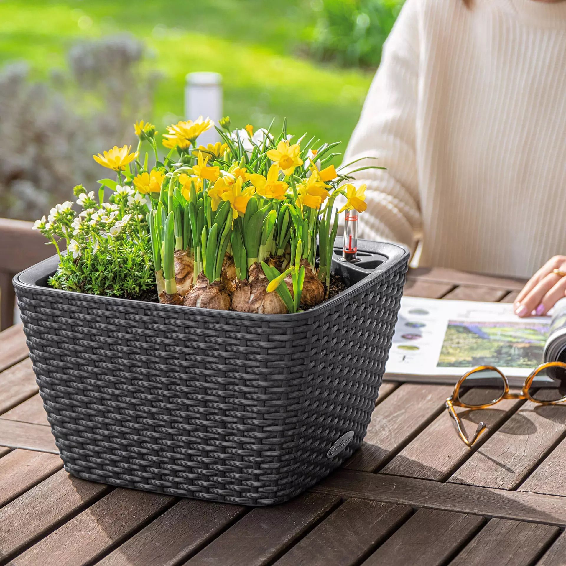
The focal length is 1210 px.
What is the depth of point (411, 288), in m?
1.574
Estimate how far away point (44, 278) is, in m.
1.097
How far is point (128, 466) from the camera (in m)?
1.087
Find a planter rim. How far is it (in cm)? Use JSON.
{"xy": [366, 282], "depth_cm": 107.7}
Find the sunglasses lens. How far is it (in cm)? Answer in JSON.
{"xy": [481, 388], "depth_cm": 127.8}
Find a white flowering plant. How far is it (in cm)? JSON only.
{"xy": [102, 243], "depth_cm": 108.8}
